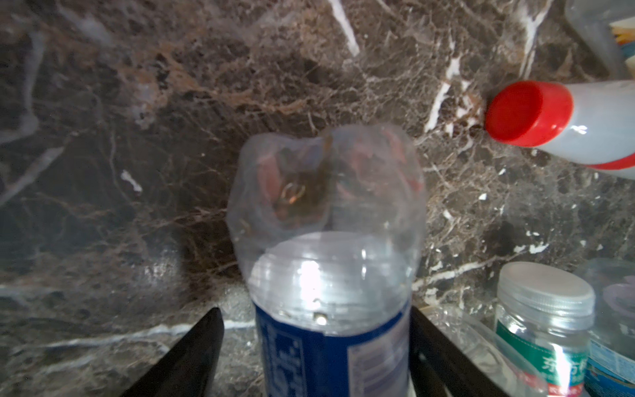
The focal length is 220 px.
(1) Would a left-to-right scan of this photo reach the blue label at [314, 364] before the red-capped white bottle at [572, 120]?
Options: yes | no
Solution: yes
(2) Starting at the red-capped white bottle at [572, 120] and applying the offset to the blue label at [314, 364] twice, on which side of the blue label at [314, 364] do you land, right or left?
Options: left | right
Solution: left
(3) A robot ignoring depth compares the image sizes of the red-capped white bottle at [572, 120] and the blue label at [314, 364]. Would it underestimate or overestimate the true size of the red-capped white bottle at [572, 120] relative to the blue label at [314, 364]?
Options: underestimate | overestimate
Solution: underestimate
